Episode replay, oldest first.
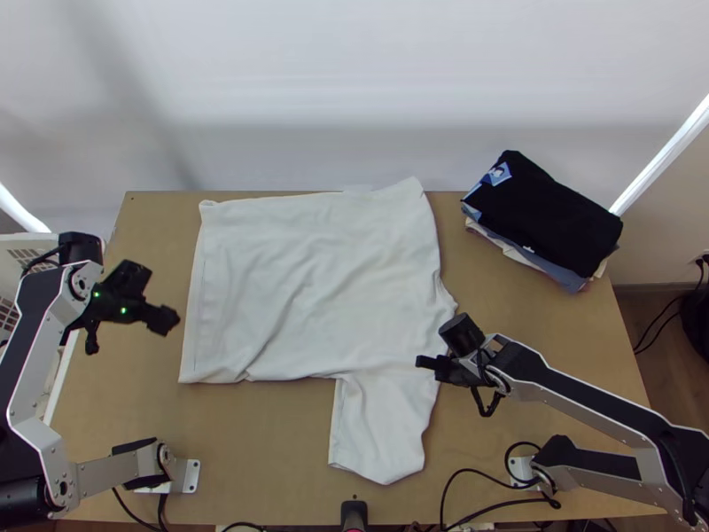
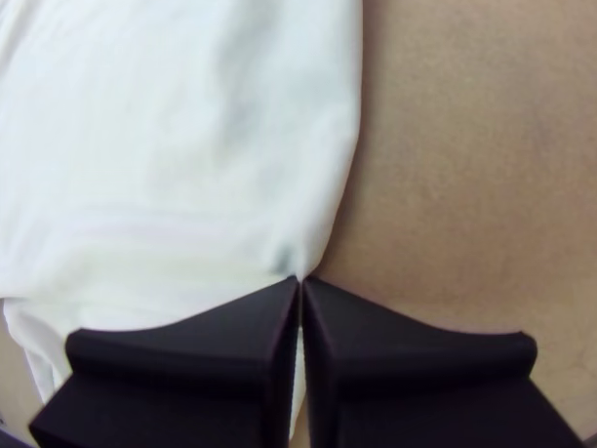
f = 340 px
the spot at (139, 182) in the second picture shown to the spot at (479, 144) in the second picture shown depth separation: 4 cm
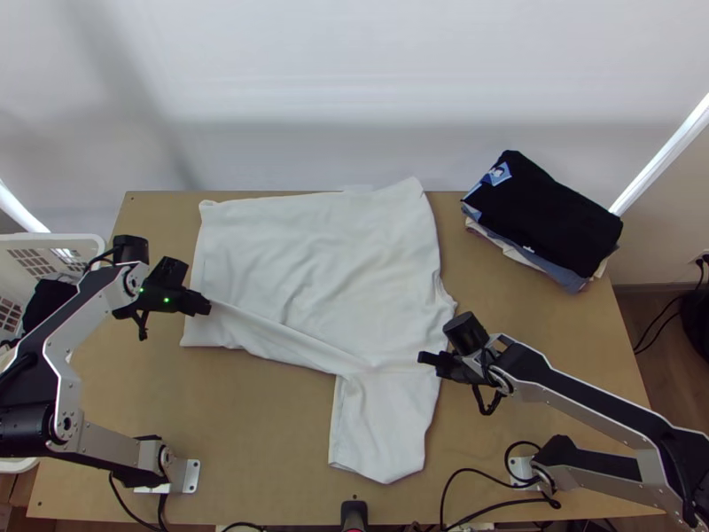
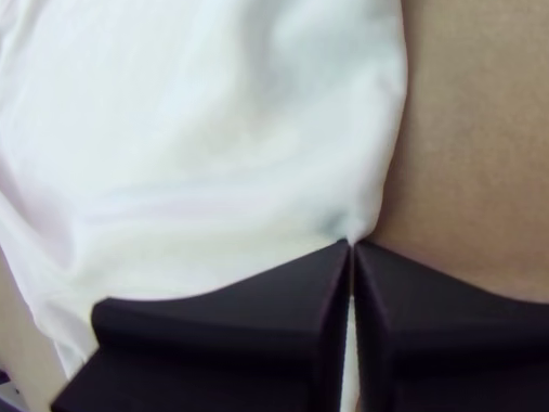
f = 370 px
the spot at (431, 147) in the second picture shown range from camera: 10 cm
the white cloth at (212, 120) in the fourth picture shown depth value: 13 cm
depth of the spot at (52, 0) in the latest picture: 20 cm
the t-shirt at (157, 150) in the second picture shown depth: 13 cm
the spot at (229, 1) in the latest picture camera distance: 12 cm
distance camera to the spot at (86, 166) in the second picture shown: 15 cm
